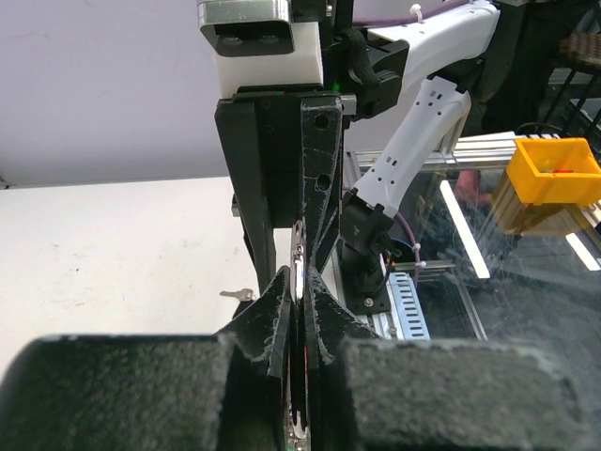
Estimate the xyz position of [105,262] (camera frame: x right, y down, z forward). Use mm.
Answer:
(-342, 58, 641)

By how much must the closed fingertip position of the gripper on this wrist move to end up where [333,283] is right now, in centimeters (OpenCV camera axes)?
(5.4, 7.1, 45.9)

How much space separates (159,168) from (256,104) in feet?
2.261

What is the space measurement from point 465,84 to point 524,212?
367mm

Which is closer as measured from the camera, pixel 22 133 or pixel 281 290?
pixel 281 290

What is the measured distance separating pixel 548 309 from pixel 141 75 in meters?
0.799

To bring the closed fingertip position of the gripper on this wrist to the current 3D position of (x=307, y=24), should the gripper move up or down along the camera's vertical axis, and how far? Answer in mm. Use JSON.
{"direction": "up", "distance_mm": 120}

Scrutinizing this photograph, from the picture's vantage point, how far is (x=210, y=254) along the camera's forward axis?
65.1 centimetres

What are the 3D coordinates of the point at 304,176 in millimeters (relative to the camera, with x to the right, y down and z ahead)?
(2, -30, 208)

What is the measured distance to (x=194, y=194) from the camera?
0.750 metres

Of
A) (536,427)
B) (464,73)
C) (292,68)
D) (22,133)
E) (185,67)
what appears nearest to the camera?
(536,427)

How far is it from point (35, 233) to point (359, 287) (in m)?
0.609

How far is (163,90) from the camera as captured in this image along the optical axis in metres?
0.689

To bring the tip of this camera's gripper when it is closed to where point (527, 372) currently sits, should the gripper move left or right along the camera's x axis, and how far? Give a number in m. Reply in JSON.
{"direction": "right", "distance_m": 0.020}

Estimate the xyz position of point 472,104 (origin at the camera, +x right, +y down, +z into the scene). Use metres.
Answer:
(0.230, -0.167, 0.489)

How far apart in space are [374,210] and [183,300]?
33.1 cm

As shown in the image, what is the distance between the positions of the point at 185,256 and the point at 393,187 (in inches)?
14.76

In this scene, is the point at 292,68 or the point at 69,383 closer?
the point at 69,383

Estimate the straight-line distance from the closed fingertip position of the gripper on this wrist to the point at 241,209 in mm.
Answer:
77

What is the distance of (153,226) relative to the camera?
0.694m

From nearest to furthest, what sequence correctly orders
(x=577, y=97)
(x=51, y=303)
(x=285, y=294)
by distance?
(x=285, y=294) → (x=51, y=303) → (x=577, y=97)

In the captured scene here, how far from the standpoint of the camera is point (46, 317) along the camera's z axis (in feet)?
1.877

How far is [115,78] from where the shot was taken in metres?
0.667

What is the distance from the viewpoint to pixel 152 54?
641 millimetres

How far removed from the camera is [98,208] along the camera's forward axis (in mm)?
728

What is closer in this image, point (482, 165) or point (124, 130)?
point (124, 130)

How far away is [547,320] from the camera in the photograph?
1.838 ft
